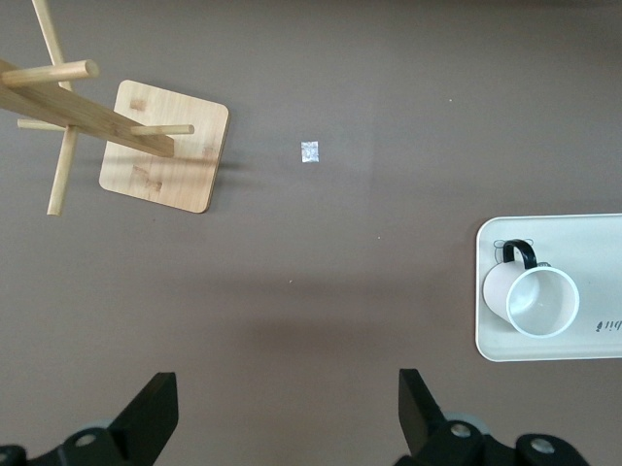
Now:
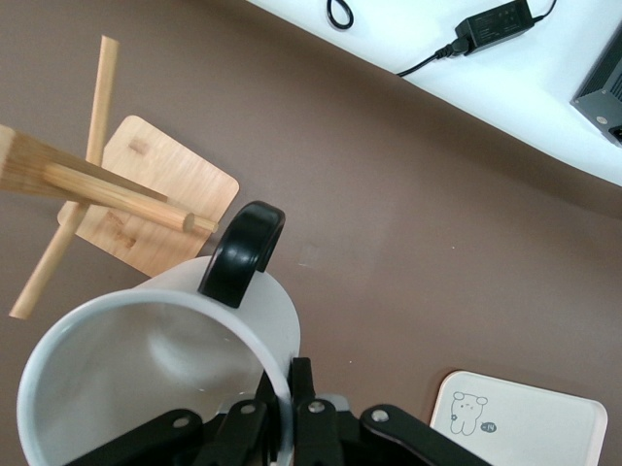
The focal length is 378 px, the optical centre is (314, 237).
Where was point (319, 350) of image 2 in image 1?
[344, 234]
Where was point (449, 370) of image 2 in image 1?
[482, 221]
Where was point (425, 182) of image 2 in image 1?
[401, 44]
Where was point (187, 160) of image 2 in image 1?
[178, 102]
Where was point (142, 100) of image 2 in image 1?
[128, 65]
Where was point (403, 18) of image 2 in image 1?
out of view
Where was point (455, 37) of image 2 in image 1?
out of view
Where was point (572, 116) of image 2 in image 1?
out of view
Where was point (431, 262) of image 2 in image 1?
[432, 121]
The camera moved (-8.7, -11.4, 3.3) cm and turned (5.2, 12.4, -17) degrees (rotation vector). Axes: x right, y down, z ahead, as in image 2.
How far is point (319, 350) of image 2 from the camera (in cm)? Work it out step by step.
In image 1: (344, 234)
Lens distortion: small
With the camera's turn undone = (344, 234) rotated by (-5.2, -12.4, 17) degrees = (257, 265)
Shift in y = 265 - 350 = -85 px
Pixels from centre = 265 - 237 = 28 px
Depth = (focal length * move down - pixels from centre * move ahead) / shift = (378 * (-11.4) - 28 * 3.3) / (-85) = (-4309.2 - 92.4) / (-85) = -4401.6 / (-85) = 51.8 cm
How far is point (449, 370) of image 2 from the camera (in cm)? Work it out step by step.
In image 1: (482, 221)
Lens distortion: small
With the camera's turn undone = (482, 221) rotated by (-5.2, -12.4, 17) degrees = (386, 290)
Shift in y = 290 - 370 = -80 px
Pixels from centre = 290 - 237 = 53 px
Depth = (focal length * move down - pixels from centre * move ahead) / shift = (378 * (-11.4) - 53 * 3.3) / (-80) = (-4309.2 - 174.9) / (-80) = -4484.1 / (-80) = 56.1 cm
